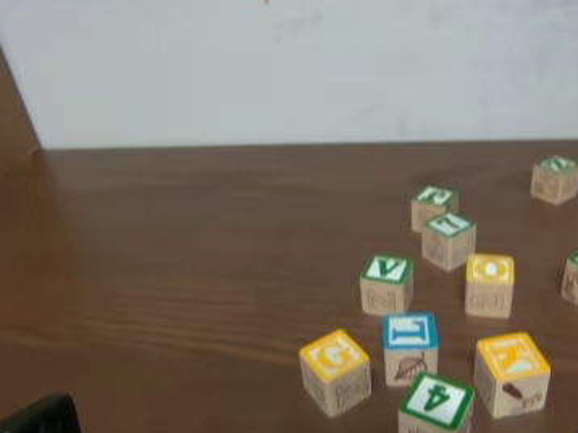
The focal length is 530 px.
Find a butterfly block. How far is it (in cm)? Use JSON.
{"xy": [410, 328], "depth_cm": 30.5}
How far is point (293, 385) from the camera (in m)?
0.32
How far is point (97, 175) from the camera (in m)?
0.62
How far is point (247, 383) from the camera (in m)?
0.32
